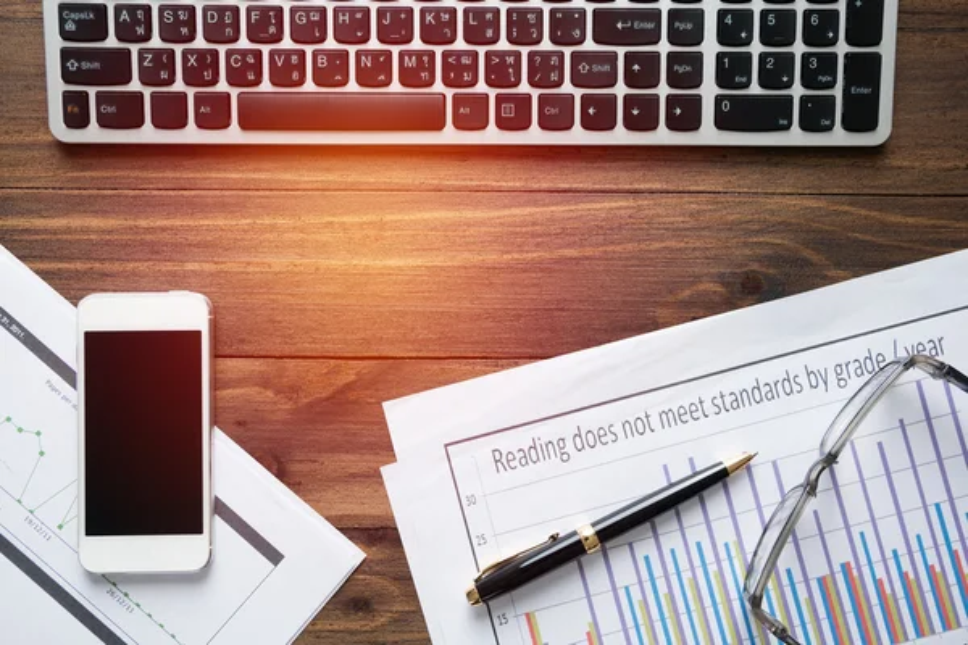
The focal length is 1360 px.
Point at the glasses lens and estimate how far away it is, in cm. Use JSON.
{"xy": [773, 540], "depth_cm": 60.0}
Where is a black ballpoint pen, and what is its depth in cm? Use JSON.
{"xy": [594, 534], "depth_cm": 59.1}
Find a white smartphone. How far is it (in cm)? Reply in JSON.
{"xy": [146, 431], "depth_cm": 59.9}
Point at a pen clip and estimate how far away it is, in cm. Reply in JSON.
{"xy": [513, 557], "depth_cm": 59.7}
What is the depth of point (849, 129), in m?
0.584
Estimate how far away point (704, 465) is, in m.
0.604
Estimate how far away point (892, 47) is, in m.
0.581
